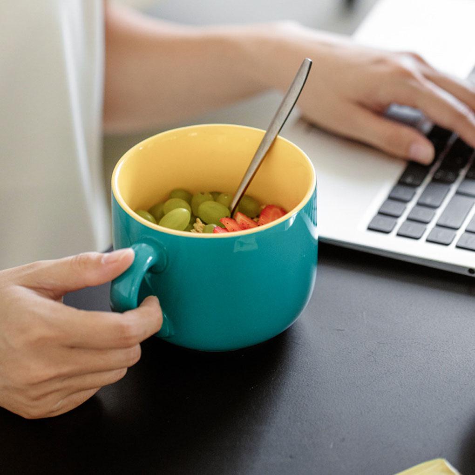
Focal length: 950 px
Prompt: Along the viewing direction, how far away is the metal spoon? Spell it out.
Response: Fifty centimetres

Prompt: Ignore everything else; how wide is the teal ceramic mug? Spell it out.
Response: Eleven centimetres

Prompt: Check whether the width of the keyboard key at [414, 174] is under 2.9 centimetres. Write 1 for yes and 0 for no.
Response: 1

